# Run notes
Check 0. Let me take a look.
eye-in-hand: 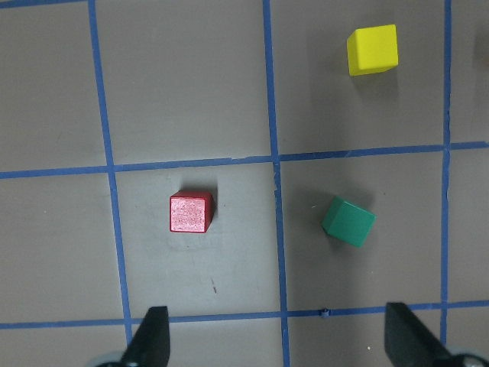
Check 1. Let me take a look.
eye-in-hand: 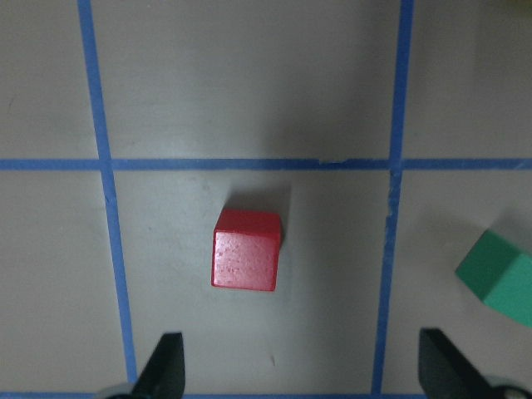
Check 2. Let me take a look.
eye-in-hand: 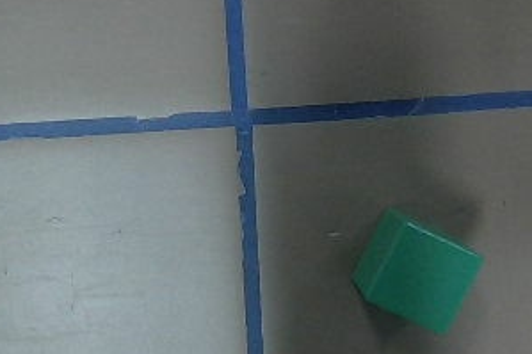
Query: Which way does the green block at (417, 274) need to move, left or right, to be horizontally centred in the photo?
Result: left
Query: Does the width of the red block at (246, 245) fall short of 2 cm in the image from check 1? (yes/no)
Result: no
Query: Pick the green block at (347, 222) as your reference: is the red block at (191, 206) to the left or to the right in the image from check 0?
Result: left
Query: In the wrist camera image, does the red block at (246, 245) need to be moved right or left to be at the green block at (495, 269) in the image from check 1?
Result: right
